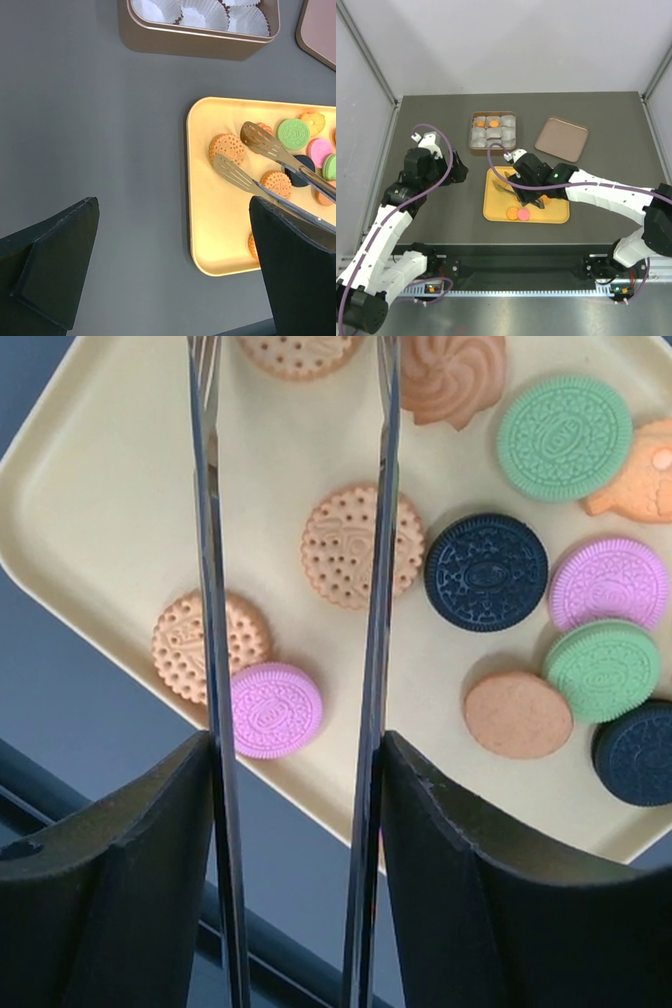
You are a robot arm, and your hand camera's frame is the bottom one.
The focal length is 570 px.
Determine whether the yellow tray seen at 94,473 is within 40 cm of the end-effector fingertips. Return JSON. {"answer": true}
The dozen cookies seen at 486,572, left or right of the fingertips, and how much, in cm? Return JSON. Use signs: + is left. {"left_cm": -7.1}
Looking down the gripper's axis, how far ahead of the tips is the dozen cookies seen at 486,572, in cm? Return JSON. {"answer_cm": 8.4}
